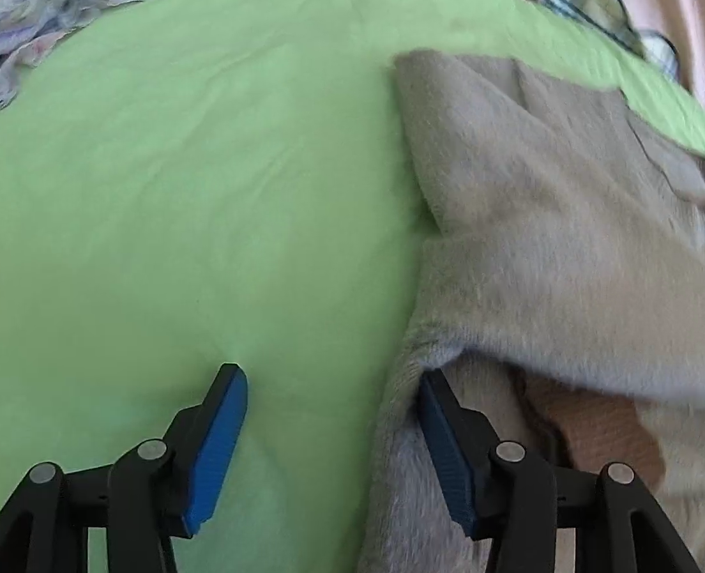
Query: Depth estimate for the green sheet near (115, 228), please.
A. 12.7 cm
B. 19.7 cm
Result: A.
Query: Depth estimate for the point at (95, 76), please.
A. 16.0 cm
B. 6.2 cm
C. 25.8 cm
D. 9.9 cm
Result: A.
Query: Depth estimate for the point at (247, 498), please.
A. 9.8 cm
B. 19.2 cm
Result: A.
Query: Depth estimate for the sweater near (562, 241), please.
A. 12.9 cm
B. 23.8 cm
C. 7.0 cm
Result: A.
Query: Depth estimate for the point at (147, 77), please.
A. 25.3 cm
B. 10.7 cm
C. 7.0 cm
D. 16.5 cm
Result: D.
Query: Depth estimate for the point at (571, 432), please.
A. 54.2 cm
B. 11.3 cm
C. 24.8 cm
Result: B.
